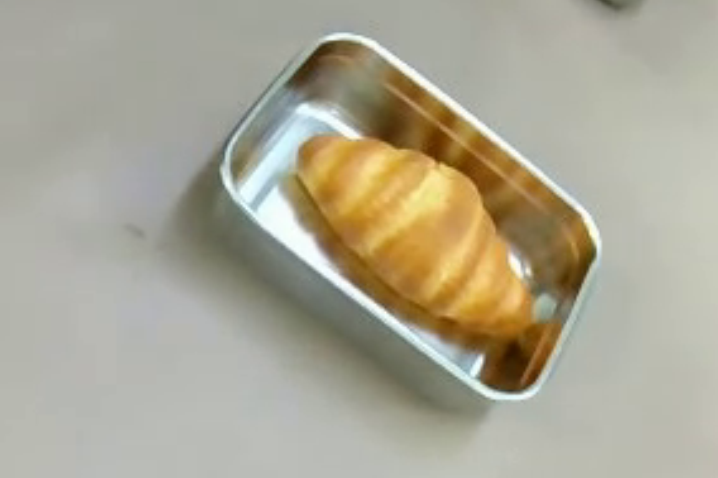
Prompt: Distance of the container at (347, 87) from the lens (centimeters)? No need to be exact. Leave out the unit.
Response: 47

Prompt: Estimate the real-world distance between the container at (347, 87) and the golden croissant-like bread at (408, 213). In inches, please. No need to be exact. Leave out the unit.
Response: 3

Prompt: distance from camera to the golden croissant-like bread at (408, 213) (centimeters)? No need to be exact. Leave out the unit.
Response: 44

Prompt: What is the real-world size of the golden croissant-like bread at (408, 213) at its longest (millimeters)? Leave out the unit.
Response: 124

